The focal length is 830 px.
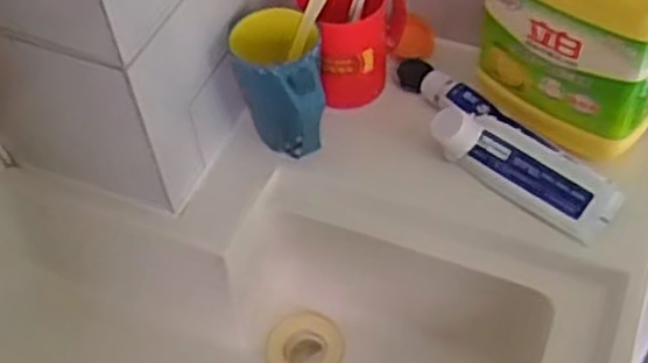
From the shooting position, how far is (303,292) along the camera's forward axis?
30.09 inches

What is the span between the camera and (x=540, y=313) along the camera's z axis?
0.658m

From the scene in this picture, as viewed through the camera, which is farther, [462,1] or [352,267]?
[462,1]

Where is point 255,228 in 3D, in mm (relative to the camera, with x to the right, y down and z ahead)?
(-60, 42, 734)

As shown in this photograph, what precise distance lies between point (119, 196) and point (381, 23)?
0.275m

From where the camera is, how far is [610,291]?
63.8 centimetres

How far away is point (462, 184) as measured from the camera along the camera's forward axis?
71.1 cm

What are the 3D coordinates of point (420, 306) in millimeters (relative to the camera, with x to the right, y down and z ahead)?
(83, 109, 722)

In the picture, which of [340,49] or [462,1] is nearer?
[340,49]

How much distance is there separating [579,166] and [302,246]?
245 millimetres

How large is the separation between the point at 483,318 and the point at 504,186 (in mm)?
111

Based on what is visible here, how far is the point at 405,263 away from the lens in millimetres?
703

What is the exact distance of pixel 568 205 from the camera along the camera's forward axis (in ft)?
2.218

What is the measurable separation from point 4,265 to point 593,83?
20.90 inches

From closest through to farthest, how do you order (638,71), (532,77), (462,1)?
(638,71) < (532,77) < (462,1)

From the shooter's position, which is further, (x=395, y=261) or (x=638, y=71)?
(x=395, y=261)

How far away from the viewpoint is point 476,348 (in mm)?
712

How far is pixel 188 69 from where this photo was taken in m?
0.737

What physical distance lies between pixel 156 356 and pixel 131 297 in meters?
0.063

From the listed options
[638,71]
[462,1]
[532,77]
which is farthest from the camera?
[462,1]

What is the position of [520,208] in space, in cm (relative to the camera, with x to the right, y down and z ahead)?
(16.1, 2.2, 68.6)

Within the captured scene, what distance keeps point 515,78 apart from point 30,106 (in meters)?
0.399

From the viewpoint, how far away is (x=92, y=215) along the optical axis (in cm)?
73.2
